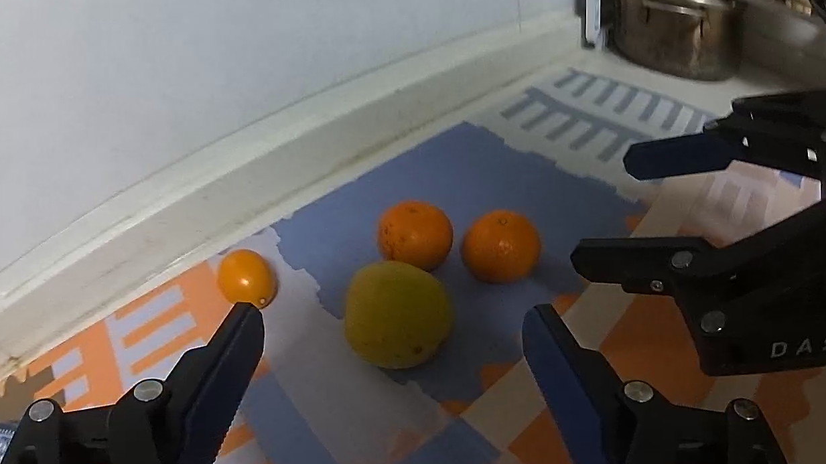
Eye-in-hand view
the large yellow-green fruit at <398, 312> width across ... 4.6 centimetres
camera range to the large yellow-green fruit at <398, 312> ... 16.1 centimetres
